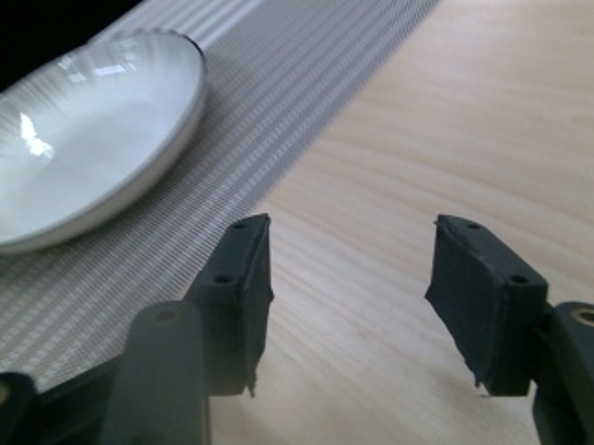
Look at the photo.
### Let me know the depth of the spot at (93, 97). In centimeters, please. Roughly is fine. Just the number.
30

### Which sits further from the lens, the spot at (236, 178) or the spot at (232, 347)?
spot at (236, 178)

### closer to camera: the spot at (516, 369) or the spot at (266, 392)?
spot at (516, 369)

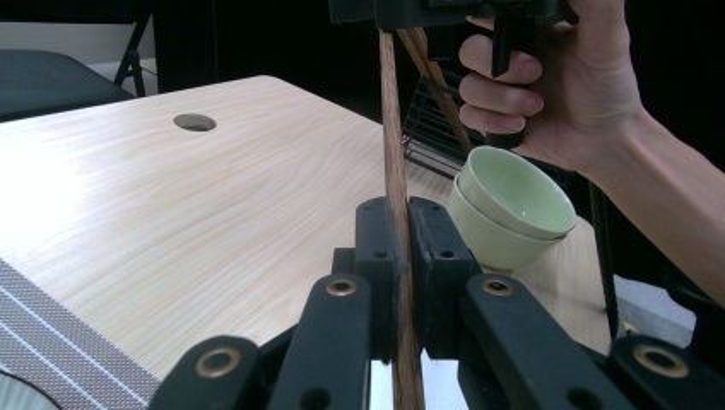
### Let me know the depth of the spot at (513, 122). In centimeters, please. Roughly is fine. Just the number.
23

### Which sits further from the lens, the spot at (522, 123) or the spot at (122, 187)?
spot at (122, 187)

### closer to camera: the spot at (135, 175) or the spot at (165, 340)?
spot at (165, 340)

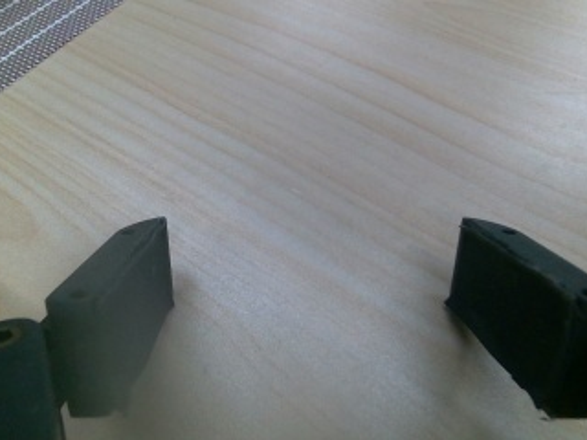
### Let me know the depth of the spot at (424, 81). In centimeters, please. Roughly is fine. Just the number.
15

### Which sits further from the lens, the spot at (565, 231) or the spot at (534, 299)?
spot at (565, 231)

### closer to camera: the spot at (17, 173) or the spot at (384, 398)?
spot at (384, 398)

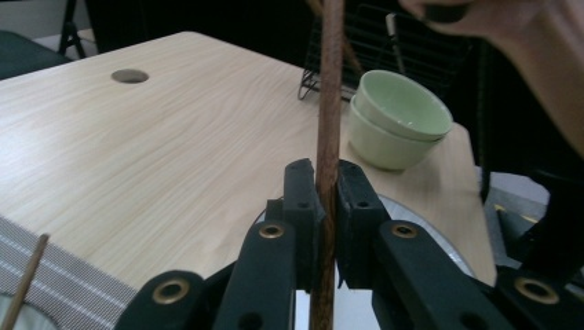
### Let me know the depth of the spot at (335, 182). In centimeters, please. Roughly is fine. Just the number.
9

### Which sits further from the lens, the spot at (72, 303) or the spot at (285, 102)?
spot at (285, 102)

### closer to camera: the spot at (199, 264) or the spot at (422, 120)?
spot at (199, 264)

